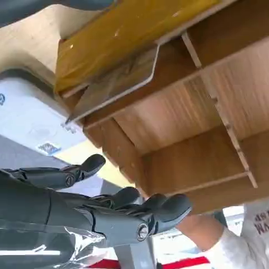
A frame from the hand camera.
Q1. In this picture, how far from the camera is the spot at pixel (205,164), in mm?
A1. 236 mm

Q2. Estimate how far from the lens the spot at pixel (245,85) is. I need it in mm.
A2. 219 mm

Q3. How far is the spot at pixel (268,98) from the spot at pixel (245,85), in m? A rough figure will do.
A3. 0.03 m

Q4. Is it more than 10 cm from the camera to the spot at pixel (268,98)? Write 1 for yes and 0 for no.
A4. 1

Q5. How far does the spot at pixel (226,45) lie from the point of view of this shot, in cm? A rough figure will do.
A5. 16 cm

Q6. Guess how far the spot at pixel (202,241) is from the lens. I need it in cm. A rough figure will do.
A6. 71 cm

